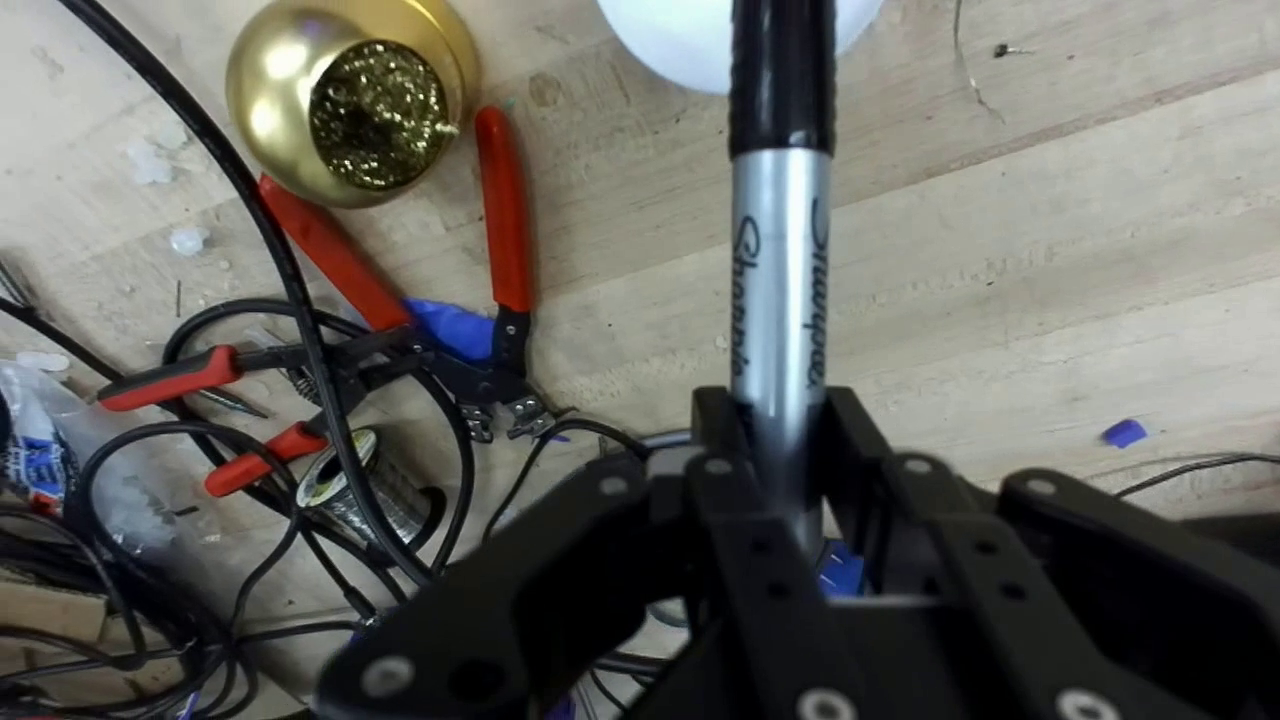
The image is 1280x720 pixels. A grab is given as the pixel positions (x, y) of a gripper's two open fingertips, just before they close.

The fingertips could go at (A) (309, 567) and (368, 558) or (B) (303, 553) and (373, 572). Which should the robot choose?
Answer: A

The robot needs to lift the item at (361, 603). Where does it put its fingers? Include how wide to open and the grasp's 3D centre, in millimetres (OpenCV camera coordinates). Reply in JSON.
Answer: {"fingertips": [[311, 574], [384, 569]], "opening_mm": 50, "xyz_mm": [-186, 133, 464]}

